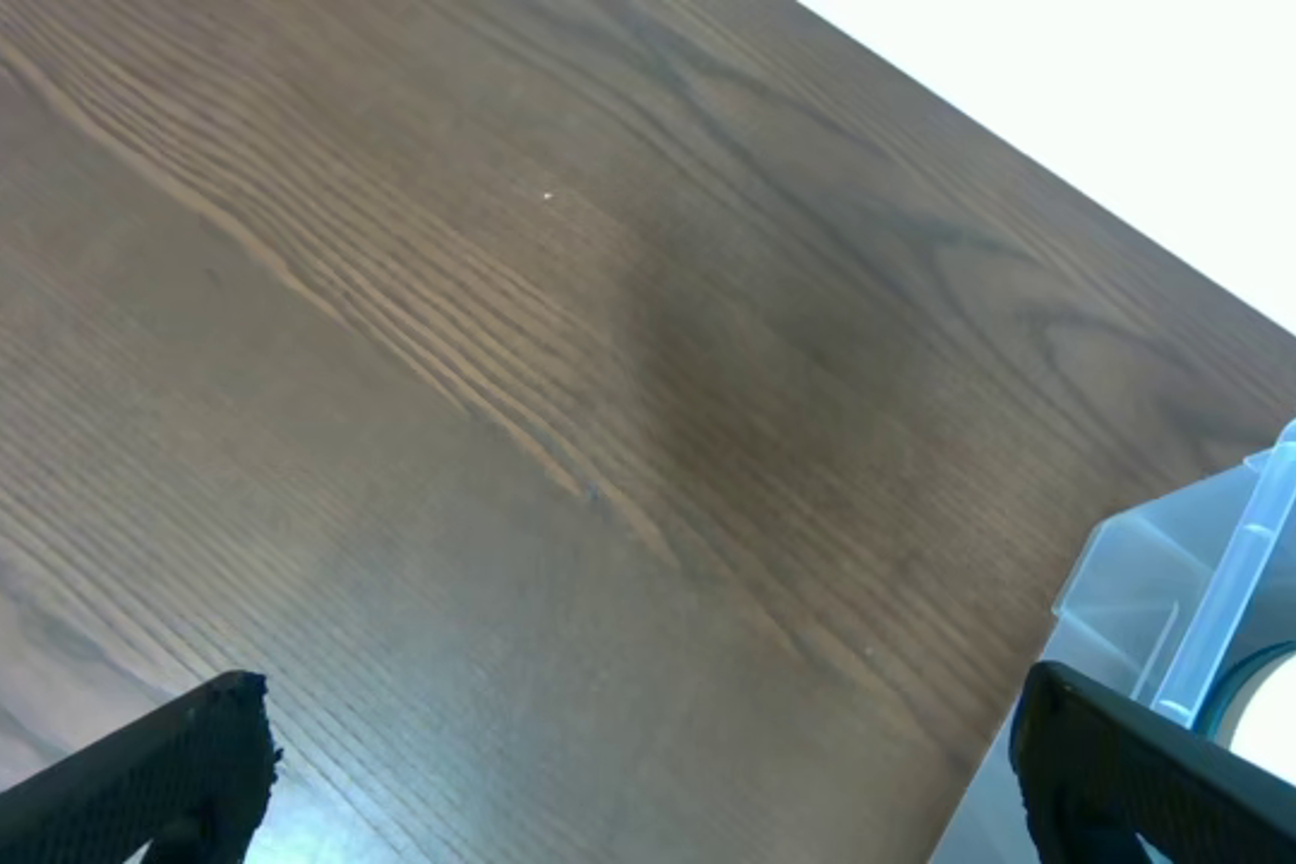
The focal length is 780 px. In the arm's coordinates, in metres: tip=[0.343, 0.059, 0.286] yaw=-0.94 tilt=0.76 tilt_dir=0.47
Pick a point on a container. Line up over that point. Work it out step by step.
Container: at (1237, 567)
Where the gripper would land: (530, 678)
Gap right in the picture ≈ 0.256 m
Gap up in the picture ≈ 0.042 m
Picture right, in the arm's axes = (cos(yaw), sin(yaw)) = (cos(-0.94), sin(-0.94)) = (0.590, -0.808)
Picture up, in the arm's axes = (-sin(yaw), cos(yaw)) = (0.808, 0.590)
Move = gap right × picture right + gap up × picture up = 0.256 × (0.590, -0.808) + 0.042 × (0.808, 0.590) = (0.185, -0.182) m
New position = tip + move = (0.343, 0.059) + (0.185, -0.182) = (0.528, -0.123) m
Length of the move = √(0.185² + (-0.182)²) = 0.260 m
Lined up already (within 0.02 m)? 0.260 ≥ 0.02, so no
